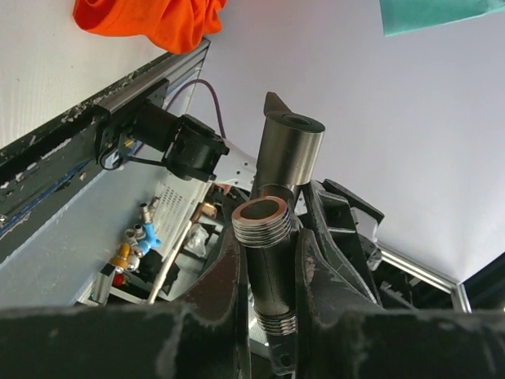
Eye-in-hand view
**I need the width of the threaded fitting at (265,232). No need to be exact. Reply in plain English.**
Somewhere near 2 cm.

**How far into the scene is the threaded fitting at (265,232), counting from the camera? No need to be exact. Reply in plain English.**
Somewhere near 11 cm.

